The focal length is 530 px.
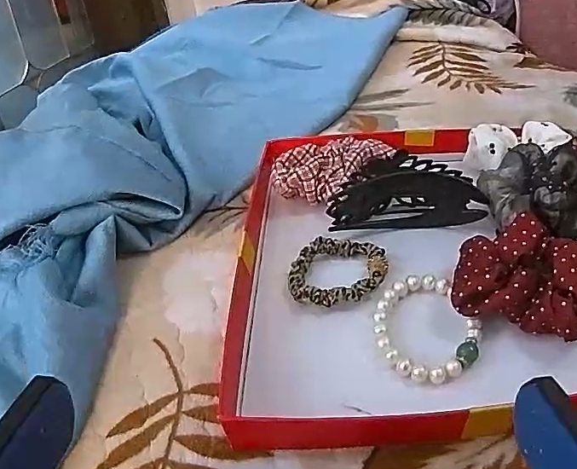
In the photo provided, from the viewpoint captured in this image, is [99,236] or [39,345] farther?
[99,236]

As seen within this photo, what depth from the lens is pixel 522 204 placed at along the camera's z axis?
0.993ft

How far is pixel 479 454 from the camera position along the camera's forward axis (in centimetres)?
21.8

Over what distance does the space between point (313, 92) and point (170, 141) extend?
18.7cm

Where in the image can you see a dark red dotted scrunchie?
(530, 276)

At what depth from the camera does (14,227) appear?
0.344 meters

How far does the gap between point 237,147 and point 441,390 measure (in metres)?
0.289

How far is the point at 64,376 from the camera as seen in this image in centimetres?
26.5

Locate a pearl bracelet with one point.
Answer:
[424, 332]

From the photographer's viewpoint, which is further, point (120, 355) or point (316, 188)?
point (316, 188)

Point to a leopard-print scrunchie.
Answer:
(338, 272)

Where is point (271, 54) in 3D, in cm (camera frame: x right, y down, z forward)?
(-2.3, -23.8, 66.5)

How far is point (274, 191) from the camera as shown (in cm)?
40.9

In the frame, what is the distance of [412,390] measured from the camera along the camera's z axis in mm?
251

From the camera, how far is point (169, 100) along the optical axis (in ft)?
1.690

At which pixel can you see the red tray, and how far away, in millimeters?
[351,426], 220 millimeters

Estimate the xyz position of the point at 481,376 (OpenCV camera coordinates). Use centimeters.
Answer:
(9.9, 7.3, 25.0)

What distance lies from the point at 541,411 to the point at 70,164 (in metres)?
0.385

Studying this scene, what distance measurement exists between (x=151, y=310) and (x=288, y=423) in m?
0.143

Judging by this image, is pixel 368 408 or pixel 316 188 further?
pixel 316 188

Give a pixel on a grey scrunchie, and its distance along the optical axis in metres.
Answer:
(556,182), 0.297 metres

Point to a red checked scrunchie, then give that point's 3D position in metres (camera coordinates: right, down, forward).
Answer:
(330, 170), at (0.030, -0.046, 0.371)

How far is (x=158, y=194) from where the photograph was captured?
0.367 metres
